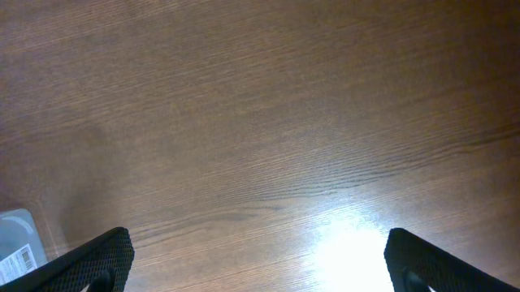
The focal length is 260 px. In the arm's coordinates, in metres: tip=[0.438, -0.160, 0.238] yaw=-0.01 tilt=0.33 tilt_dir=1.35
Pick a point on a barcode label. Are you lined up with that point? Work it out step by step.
Barcode label: pixel (19, 264)
Where the gripper would land: (244, 151)
Gap right in the image: about -0.258 m
Gap up in the image: about -0.123 m
Image right, in the arm's axes = (cos(yaw), sin(yaw)) = (cos(-0.01), sin(-0.01)) = (1.000, -0.010)
Image up, in the arm's axes = (-sin(yaw), cos(yaw)) = (0.010, 1.000)
Move = gap right * image right + gap up * image up = -0.258 * (1.000, -0.010) + (-0.123) * (0.010, 1.000) = (-0.259, -0.120) m
New position = tip + move = (0.438, -0.160) + (-0.259, -0.120) = (0.179, -0.280) m
Length of the move = sqrt((-0.259)^2 + (-0.120)^2) = 0.285 m
Lined up (within 0.02 m)? 0.285 >= 0.02, so no
